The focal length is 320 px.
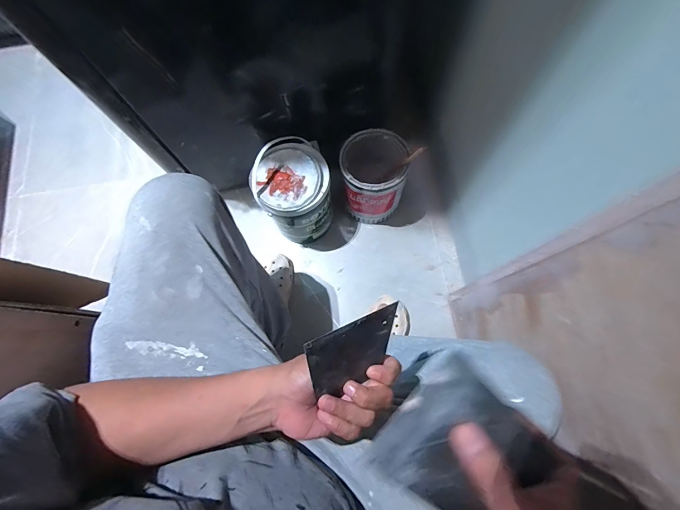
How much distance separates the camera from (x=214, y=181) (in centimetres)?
81.5

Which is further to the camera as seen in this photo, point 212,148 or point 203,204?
point 212,148

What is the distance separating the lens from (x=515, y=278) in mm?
498

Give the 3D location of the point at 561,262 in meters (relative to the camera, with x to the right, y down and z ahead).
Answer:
(0.271, 0.009, 0.392)

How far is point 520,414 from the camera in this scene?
0.712 feet

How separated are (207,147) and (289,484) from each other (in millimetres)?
676

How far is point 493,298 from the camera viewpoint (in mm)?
578

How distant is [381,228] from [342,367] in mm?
624

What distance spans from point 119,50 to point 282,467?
62.7 cm

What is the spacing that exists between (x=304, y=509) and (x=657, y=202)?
406 mm

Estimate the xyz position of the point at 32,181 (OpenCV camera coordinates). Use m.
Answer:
(-0.956, -0.229, 0.991)

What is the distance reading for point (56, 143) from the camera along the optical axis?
0.978m

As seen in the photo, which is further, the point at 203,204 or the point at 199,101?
the point at 199,101

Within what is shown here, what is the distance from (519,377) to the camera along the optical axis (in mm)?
367

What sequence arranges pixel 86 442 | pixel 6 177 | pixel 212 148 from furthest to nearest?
pixel 6 177 > pixel 212 148 > pixel 86 442

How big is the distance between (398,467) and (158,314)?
12.70 inches

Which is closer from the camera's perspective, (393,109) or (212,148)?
(212,148)

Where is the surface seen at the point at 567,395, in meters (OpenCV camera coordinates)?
(0.296, 0.183, 0.416)

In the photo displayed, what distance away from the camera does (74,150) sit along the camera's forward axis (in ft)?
3.184

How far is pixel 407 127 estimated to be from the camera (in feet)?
2.868

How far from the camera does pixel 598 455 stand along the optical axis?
36.5 centimetres

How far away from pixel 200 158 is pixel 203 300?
0.462 metres

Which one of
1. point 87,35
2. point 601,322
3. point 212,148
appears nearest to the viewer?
point 601,322
